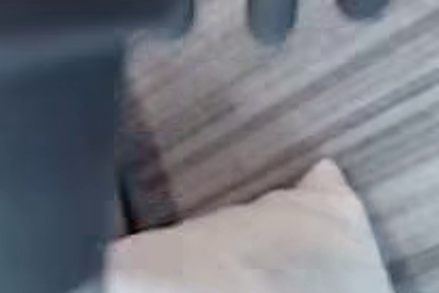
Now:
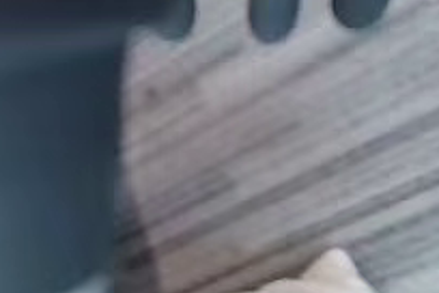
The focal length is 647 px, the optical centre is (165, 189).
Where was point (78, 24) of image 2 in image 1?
on the gripper
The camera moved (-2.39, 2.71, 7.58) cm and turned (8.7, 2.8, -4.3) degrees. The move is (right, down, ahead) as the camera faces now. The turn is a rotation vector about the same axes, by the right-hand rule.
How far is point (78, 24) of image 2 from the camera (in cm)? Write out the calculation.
Same point in image 1: it moves with the camera, so can't triangulate
Estimated depth ≈ 5.9 cm
